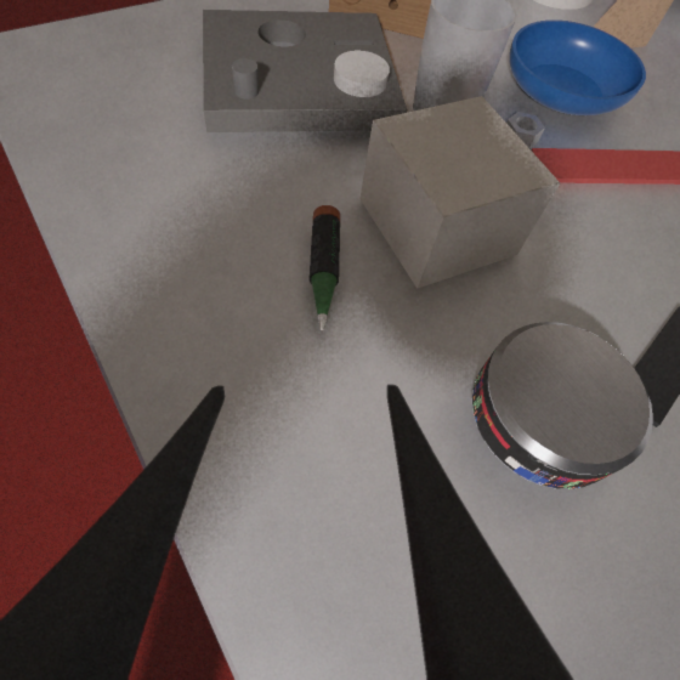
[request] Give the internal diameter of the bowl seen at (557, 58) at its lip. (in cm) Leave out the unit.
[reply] 10.7
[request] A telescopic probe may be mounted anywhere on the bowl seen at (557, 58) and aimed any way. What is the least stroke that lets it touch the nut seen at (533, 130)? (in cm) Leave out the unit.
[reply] 1.9
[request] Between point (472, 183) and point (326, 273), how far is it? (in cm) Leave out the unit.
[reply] 9.7
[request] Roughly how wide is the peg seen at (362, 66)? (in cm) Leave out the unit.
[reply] 4.2
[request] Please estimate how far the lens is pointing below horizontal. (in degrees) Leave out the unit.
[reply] 59
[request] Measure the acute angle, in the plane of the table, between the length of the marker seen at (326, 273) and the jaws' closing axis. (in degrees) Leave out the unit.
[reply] 89
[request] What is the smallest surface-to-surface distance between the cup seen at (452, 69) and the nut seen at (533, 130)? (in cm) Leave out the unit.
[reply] 2.5
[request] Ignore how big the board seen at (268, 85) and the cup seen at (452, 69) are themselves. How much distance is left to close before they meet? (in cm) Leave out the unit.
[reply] 1.3
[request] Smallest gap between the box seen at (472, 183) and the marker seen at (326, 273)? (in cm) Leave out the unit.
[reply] 2.4
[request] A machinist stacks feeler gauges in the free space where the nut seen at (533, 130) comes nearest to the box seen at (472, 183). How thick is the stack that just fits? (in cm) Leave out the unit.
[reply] 6.2
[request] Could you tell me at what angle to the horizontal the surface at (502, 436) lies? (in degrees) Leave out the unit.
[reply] 90
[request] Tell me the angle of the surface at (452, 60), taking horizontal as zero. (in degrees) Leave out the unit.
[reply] 88
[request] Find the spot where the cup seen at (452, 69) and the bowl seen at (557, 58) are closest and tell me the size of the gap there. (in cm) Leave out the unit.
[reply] 3.5
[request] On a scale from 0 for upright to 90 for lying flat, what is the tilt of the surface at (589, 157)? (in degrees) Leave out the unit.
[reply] 90
